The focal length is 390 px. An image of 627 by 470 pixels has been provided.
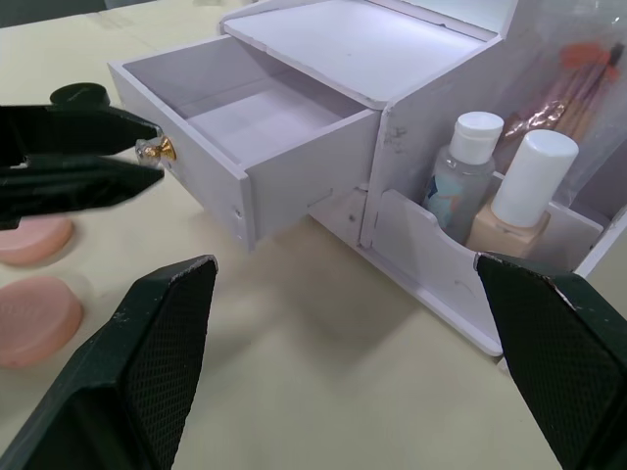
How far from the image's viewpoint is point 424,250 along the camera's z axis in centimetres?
23.6

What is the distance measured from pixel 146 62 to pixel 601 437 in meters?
0.281

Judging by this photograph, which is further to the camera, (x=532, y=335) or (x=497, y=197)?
(x=497, y=197)

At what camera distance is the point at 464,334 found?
0.775ft

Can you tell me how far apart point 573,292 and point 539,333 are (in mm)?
10

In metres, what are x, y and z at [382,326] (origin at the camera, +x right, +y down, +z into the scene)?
(0.044, 0.062, 0.250)

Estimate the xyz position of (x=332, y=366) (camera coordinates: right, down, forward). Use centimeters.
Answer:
(1.1, 8.1, 23.0)

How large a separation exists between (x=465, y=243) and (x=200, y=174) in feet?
0.513

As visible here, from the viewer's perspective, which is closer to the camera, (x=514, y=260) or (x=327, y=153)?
(x=514, y=260)

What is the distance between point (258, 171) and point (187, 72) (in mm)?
144

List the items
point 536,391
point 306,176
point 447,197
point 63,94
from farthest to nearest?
point 63,94
point 447,197
point 306,176
point 536,391

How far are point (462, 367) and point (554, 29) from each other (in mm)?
242

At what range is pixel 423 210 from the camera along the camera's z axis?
226 millimetres

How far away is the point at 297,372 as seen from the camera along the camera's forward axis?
0.226 meters

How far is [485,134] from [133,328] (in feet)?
0.628

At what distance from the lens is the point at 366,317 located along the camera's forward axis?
0.254 meters

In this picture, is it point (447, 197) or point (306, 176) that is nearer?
point (306, 176)

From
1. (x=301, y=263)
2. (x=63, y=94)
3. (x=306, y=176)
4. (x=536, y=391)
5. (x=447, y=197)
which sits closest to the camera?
(x=536, y=391)

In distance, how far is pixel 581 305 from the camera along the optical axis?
6.7 cm

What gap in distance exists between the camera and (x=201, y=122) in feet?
0.882

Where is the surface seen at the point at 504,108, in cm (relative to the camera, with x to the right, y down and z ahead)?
(13.7, -8.7, 27.7)

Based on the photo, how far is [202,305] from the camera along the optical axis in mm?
89

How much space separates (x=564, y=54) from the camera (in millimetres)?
269
